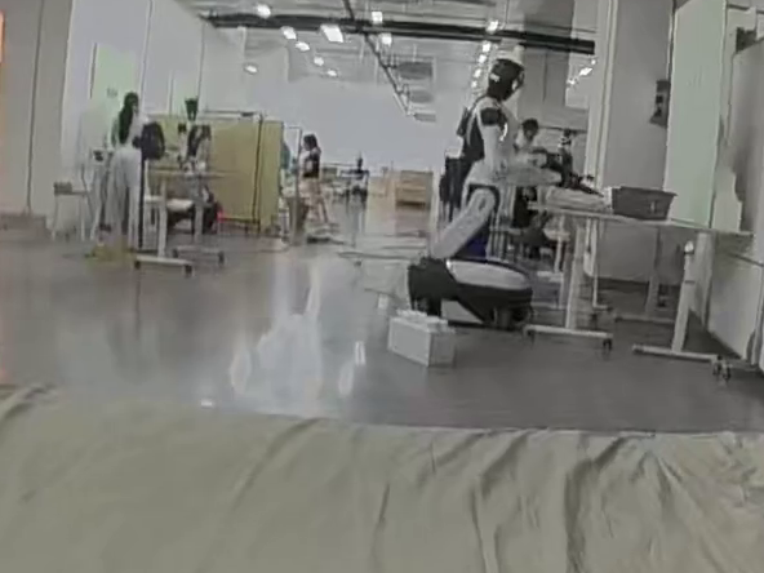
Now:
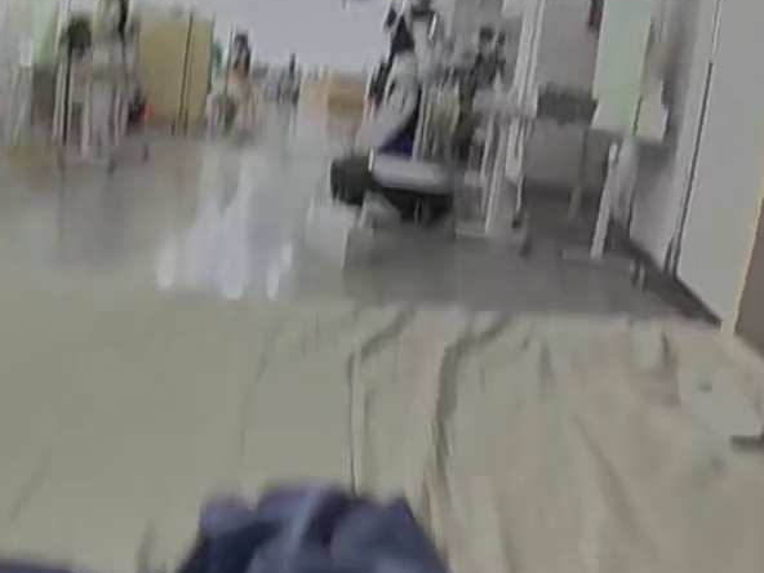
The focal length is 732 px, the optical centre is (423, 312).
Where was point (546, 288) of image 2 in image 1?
[630, 387]
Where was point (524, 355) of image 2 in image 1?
[642, 479]
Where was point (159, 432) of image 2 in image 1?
out of view
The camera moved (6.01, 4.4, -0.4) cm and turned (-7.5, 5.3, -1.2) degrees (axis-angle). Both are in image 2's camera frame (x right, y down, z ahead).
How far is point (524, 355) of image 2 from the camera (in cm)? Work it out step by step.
Match in image 1: (642, 479)
Lens distortion: too large to triangulate
Depth by eye ≈ 92.4 cm
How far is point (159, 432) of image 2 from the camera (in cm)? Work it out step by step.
Match in image 1: out of view, so can't triangulate
Depth by eye ≈ 62.0 cm
